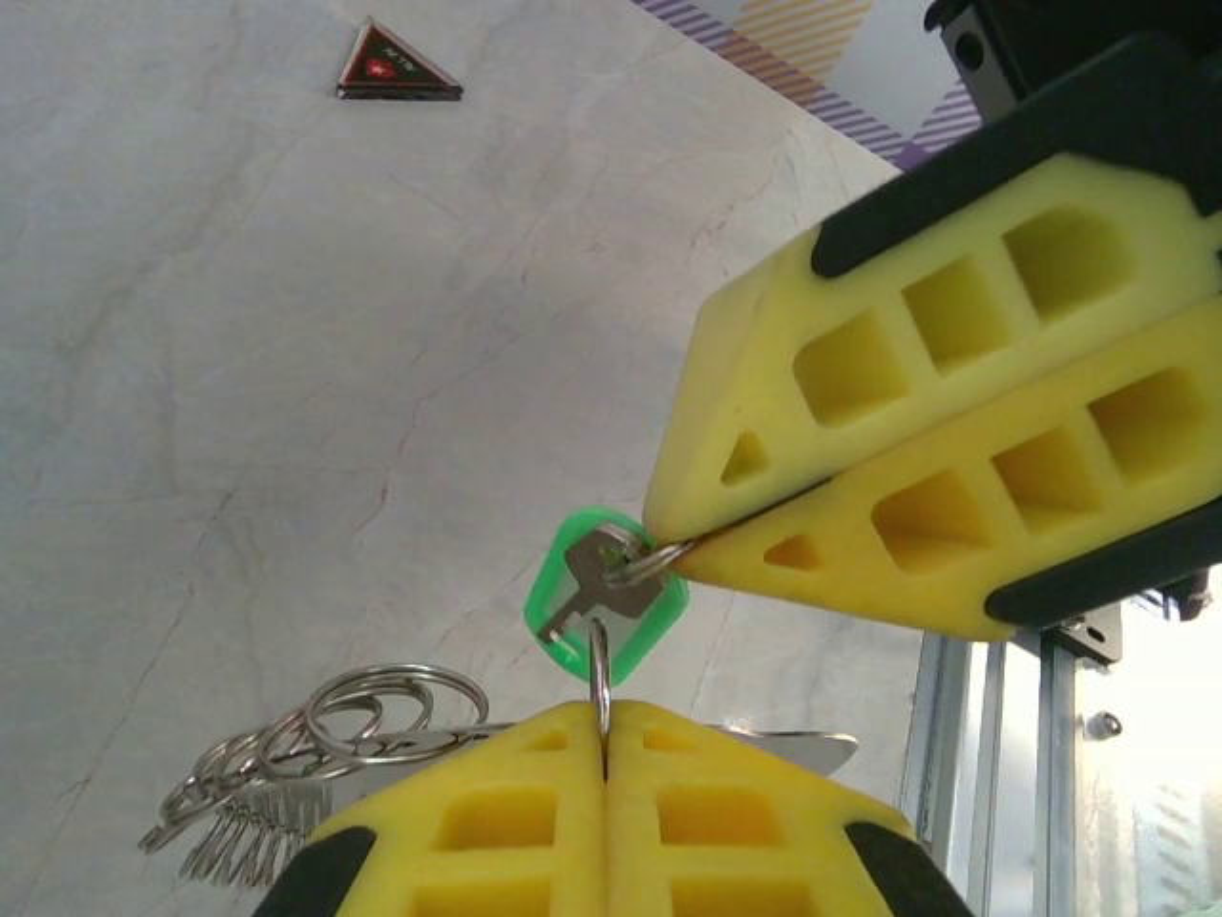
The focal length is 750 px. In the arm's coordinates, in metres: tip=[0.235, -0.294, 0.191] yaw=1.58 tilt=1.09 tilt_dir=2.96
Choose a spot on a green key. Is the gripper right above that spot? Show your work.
Green key: at (610, 597)
Spot straight below the gripper: (416, 879)
Offset right in the image ≈ -0.003 m
Offset up in the image ≈ 0.016 m
Image right, in the arm's axes = (cos(yaw), sin(yaw)) = (cos(1.58), sin(1.58)) = (-0.009, 1.000)
Image up, in the arm's axes = (-sin(yaw), cos(yaw)) = (-1.000, -0.009)
Move = offset right * image right + offset up * image up = -0.003 * (-0.009, 1.000) + 0.016 * (-1.000, -0.009) = (-0.016, -0.003) m
Target = tip + move = (0.235, -0.294) + (-0.016, -0.003) = (0.219, -0.297) m
Length of the move = sqrt((-0.016)^2 + (-0.003)^2) = 0.016 m
Lined up (within 0.02 m)? 0.016 < 0.02, so yes
